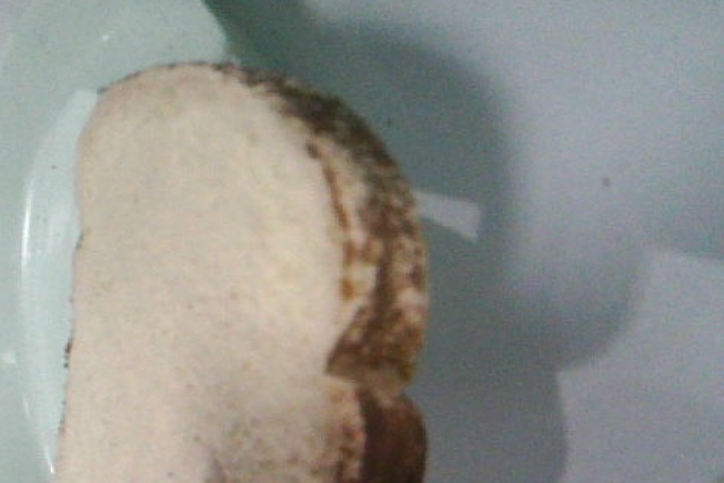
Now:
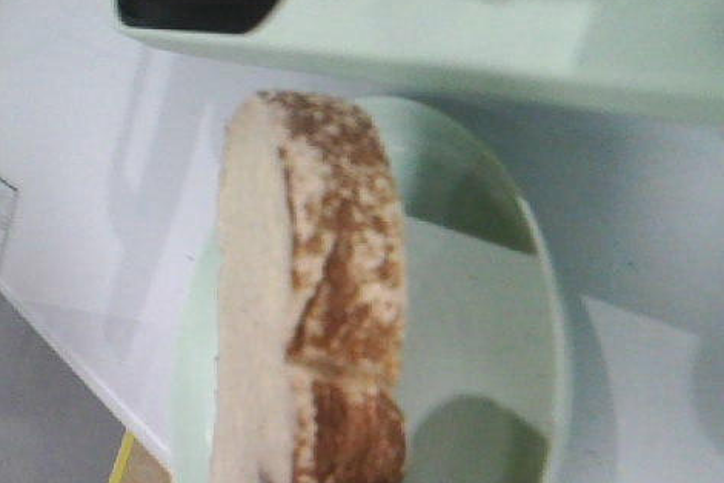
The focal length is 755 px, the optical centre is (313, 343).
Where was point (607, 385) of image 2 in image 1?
hidden
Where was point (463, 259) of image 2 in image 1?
hidden
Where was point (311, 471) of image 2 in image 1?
moved
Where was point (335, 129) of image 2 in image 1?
moved
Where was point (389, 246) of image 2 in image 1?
moved
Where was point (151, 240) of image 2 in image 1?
out of view
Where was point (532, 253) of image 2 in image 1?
hidden
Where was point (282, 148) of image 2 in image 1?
moved
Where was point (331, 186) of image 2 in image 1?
moved
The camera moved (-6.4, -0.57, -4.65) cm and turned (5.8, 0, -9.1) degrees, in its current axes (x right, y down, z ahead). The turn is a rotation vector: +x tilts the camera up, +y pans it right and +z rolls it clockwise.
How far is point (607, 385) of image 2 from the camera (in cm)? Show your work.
Match in image 1: hidden, so can't triangulate
Depth by eye ≈ 19.9 cm
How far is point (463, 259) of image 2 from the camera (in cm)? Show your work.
Match in image 1: hidden, so can't triangulate
Depth by eye ≈ 23.2 cm
